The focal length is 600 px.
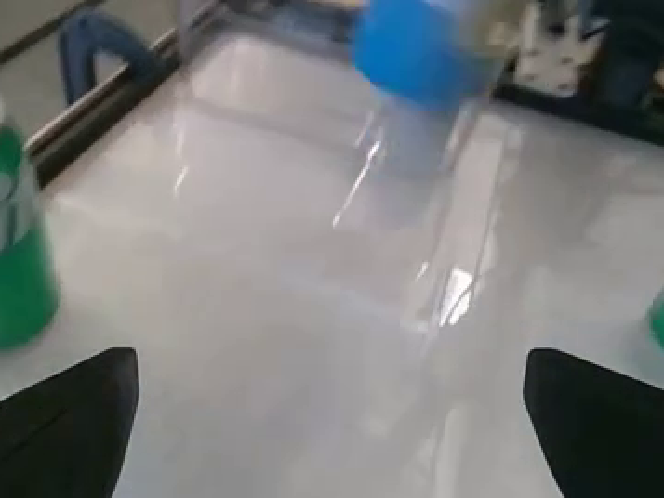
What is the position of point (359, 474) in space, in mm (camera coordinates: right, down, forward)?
(13, 108, 286)

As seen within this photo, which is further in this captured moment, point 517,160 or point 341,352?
point 517,160

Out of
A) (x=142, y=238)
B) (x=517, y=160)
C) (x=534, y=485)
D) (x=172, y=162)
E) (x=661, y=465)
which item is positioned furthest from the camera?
(x=517, y=160)

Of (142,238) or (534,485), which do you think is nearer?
(534,485)

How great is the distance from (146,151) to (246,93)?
117 mm

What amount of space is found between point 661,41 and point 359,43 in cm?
33.4

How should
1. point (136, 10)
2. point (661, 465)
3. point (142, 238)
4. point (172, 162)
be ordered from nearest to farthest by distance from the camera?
point (661, 465)
point (142, 238)
point (172, 162)
point (136, 10)

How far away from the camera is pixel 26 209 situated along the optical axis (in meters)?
0.261

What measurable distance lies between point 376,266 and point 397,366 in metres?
0.077

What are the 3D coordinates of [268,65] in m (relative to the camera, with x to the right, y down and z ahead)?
(-0.059, -0.168, 0.559)

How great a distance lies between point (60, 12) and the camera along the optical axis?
2588mm

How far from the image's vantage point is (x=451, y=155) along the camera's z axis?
494 millimetres

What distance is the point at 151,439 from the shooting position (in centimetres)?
28.1

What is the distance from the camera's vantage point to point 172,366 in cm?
31.2

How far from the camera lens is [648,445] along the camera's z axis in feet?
0.258

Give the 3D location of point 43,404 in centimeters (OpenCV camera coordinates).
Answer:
(-3.9, 2.1, 7.7)

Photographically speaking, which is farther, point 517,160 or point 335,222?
point 517,160

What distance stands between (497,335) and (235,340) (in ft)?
0.508

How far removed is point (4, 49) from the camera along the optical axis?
2312 mm

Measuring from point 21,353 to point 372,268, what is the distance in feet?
0.695

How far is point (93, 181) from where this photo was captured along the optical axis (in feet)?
1.344

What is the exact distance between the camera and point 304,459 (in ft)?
0.941

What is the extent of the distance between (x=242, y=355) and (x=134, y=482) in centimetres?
8.7
